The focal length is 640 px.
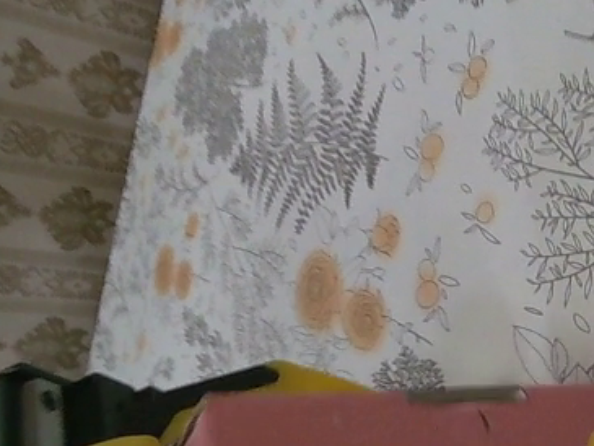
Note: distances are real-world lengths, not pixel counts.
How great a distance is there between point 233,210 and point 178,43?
0.210 metres

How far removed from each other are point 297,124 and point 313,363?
134 mm

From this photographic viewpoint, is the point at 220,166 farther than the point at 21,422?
Yes

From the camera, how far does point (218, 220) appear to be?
0.433 meters

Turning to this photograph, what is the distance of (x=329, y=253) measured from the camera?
31.7cm

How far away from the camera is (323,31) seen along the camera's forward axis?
35.1 cm

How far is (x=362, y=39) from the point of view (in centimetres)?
31.7

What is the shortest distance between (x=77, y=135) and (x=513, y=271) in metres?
0.551

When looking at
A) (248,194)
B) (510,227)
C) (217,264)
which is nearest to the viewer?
(510,227)

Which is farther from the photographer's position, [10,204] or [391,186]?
[10,204]

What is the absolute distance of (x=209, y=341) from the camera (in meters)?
0.420

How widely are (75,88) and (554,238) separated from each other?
564mm

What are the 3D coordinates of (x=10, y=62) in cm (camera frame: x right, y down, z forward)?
(-26.8, -15.1, 62.7)

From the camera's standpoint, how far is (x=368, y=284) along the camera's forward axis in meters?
0.286

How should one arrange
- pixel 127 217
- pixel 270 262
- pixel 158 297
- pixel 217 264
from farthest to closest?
1. pixel 127 217
2. pixel 158 297
3. pixel 217 264
4. pixel 270 262

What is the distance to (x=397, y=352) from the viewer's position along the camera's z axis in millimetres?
264

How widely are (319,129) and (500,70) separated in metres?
0.124

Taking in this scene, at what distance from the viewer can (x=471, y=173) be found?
0.241 meters

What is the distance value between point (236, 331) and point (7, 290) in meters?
0.379

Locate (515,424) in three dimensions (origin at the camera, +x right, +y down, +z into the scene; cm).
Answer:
(4.9, 4.6, 13.9)

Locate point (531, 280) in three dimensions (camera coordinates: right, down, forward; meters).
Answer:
(0.080, 0.020, 0.210)

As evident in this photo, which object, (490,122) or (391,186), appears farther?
(391,186)

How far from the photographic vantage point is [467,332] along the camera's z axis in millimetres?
232
